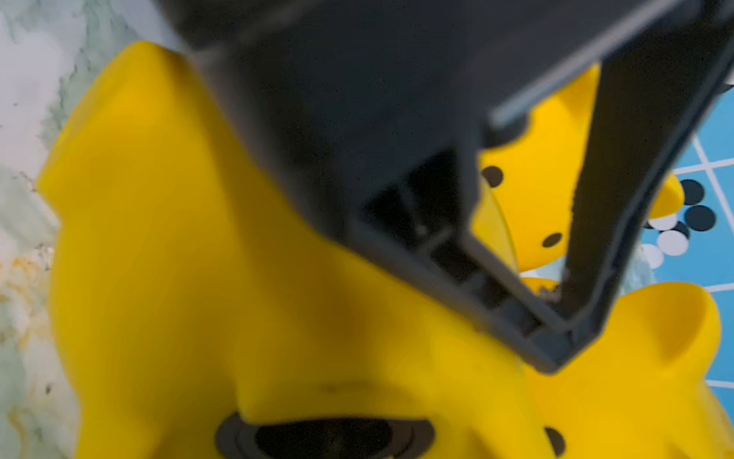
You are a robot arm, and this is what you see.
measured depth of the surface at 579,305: 8 cm
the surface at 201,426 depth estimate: 8 cm
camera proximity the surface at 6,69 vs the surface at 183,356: The surface at 183,356
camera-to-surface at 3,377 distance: 11 cm
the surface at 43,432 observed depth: 11 cm
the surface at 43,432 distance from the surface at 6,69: 10 cm
